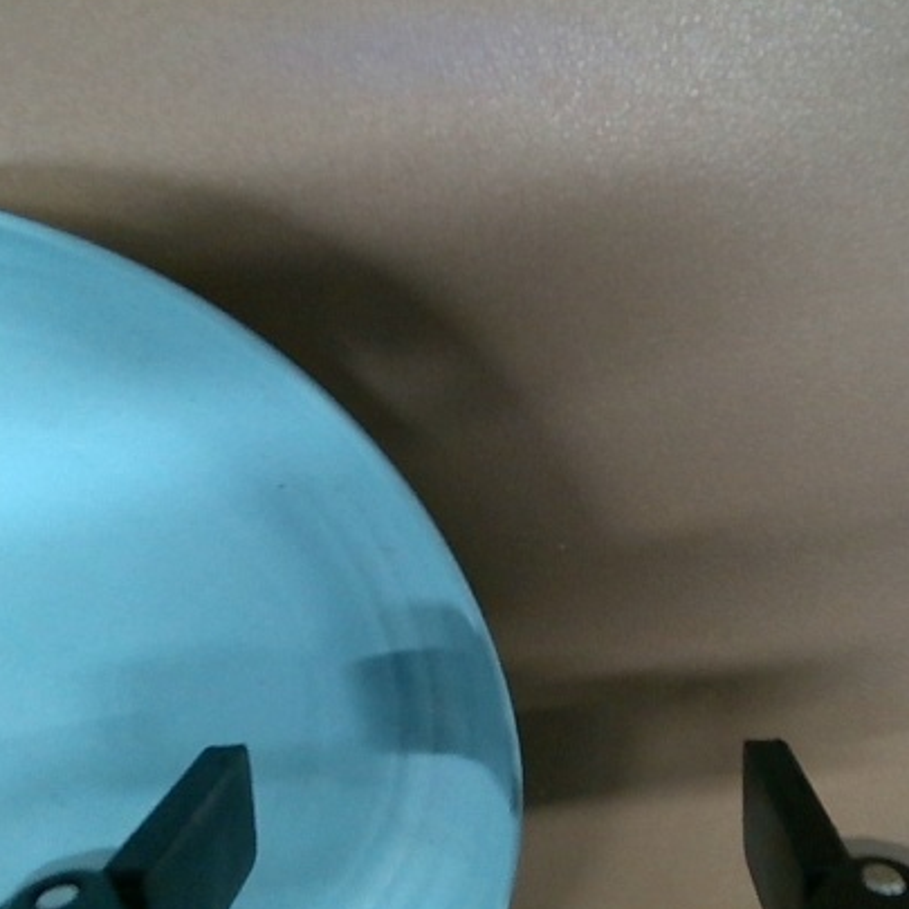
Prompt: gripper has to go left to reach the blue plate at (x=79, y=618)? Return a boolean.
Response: True

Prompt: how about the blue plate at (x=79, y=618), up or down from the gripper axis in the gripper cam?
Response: In the picture, up.

